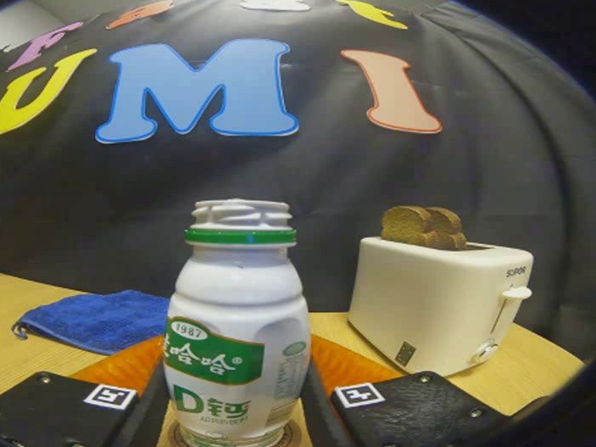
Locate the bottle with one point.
column 237, row 332
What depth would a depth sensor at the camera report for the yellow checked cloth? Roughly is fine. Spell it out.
Not in the image.
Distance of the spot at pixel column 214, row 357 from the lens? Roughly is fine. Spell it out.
Seven centimetres.
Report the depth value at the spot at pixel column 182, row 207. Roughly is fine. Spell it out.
Thirty-eight centimetres.
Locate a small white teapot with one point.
Not visible.
